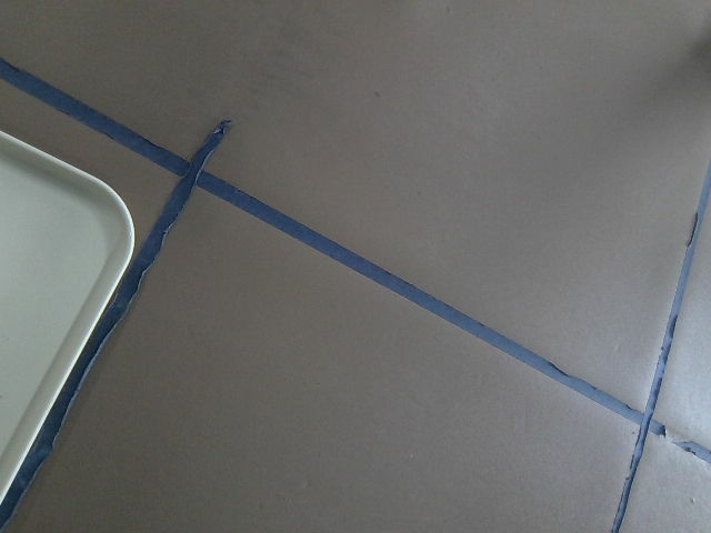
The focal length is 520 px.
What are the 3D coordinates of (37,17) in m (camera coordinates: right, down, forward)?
(-0.169, -0.134, 0.272)

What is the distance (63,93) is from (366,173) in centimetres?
17.8

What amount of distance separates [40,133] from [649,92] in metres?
0.471

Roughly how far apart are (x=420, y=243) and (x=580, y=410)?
0.187 metres

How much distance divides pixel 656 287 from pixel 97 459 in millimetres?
436

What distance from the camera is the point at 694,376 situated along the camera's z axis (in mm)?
454

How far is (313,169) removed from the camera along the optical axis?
0.327m

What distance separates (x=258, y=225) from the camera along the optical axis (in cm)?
31.1

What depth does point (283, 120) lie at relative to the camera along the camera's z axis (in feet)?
1.056

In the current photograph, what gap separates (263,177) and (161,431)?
6.16 inches

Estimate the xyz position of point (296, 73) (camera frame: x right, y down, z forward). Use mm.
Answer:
(-38, -124, 327)

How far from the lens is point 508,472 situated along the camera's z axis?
0.369 meters

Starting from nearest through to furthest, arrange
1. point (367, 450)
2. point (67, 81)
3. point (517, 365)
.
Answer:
point (67, 81) < point (367, 450) < point (517, 365)

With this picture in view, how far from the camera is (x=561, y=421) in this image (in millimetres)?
391

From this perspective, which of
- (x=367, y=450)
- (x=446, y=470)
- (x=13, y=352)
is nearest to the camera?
(x=13, y=352)

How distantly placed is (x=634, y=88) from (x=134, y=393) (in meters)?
0.459

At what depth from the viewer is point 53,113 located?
0.272m

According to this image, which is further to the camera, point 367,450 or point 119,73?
point 367,450

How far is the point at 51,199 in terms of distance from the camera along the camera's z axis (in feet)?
0.874

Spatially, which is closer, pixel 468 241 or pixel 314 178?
pixel 314 178

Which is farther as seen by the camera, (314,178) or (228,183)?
(314,178)

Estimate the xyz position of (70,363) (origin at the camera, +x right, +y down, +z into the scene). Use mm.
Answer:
(-145, 48, 262)

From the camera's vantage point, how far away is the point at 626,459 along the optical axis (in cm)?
41.4
